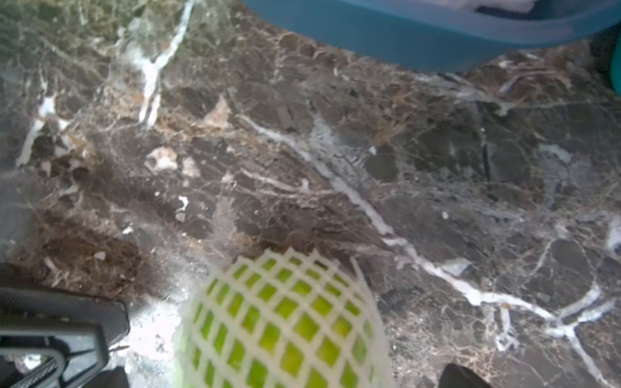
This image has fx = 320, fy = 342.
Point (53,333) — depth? Approximately 0.101 metres.
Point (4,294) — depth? Approximately 0.122 metres.
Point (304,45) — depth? Approximately 0.161 metres.
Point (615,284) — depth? Approximately 0.170 metres.
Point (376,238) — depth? Approximately 0.165 metres.
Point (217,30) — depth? Approximately 0.158 metres.
